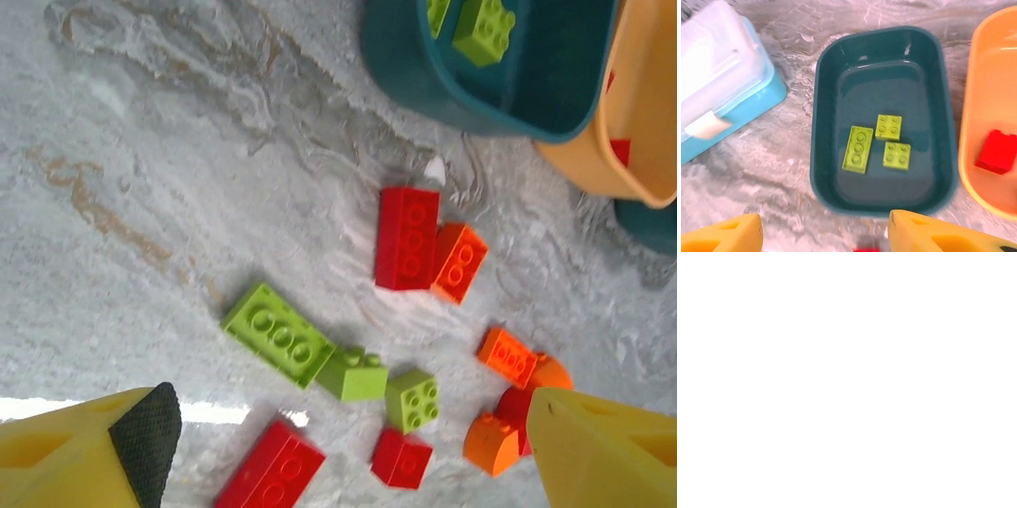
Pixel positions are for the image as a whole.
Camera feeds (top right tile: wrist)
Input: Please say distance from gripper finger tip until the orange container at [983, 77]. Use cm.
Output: 33.1 cm.
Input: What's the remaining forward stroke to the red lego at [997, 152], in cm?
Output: 16.2 cm.
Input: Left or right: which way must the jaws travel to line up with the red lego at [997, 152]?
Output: Right.
